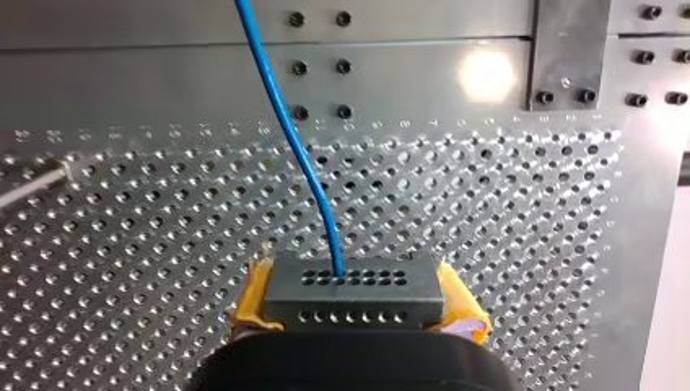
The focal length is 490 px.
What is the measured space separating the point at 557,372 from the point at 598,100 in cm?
22.9

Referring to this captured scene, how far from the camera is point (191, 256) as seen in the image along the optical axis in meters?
0.36

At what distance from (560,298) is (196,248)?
291 millimetres

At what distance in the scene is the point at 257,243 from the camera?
1.200 ft

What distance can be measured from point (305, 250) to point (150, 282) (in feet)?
0.39

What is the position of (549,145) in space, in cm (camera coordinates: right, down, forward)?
(14.8, -4.6, 36.0)

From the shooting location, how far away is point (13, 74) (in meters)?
0.32

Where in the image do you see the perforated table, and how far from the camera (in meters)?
(122,245), 0.358 meters

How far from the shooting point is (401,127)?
348 millimetres

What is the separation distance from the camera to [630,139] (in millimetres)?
363

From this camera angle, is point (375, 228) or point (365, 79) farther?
point (375, 228)

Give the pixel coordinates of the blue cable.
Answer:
(290, 134)

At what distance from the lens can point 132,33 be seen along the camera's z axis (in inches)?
12.47

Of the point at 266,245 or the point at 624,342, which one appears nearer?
the point at 266,245

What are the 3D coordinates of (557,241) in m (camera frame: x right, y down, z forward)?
(0.164, 0.026, 0.384)

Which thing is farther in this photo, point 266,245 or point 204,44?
point 266,245

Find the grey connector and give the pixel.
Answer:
(355, 284)

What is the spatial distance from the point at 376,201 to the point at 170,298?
0.572 ft

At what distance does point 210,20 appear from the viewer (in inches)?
12.52

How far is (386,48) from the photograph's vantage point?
1.086 ft
